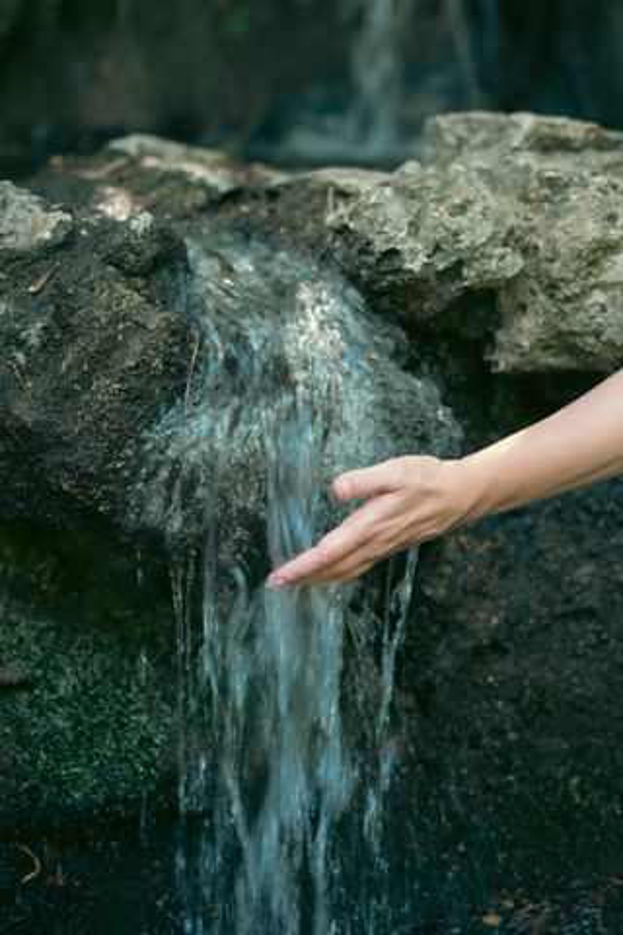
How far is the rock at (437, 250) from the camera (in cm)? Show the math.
Edge pixels: (350, 276), (508, 197)
Real span ≈ 29.6 cm
Span in the image = √((508 − 350)² + (276 − 197)²) = 177 px
Focal length ≈ 1350 px
Distance from the camera = focal length × real span ÷ span in the image = 1350 × 29.6 ÷ 177 = 225.8 cm
